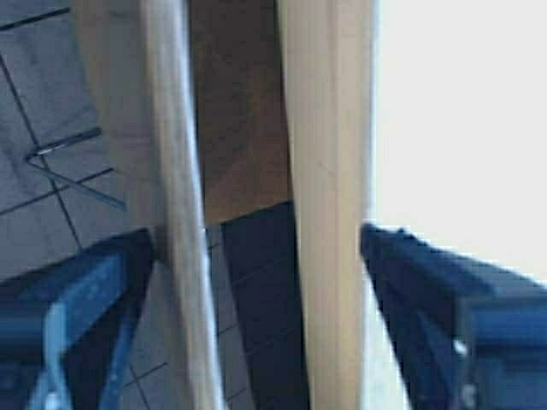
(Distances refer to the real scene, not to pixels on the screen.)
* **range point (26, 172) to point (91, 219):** 13.6 cm
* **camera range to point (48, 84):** 79.0 cm
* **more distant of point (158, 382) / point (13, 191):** point (158, 382)
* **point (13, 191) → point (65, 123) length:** 13.2 cm
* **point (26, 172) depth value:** 84.2 cm
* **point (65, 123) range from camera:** 83.0 cm
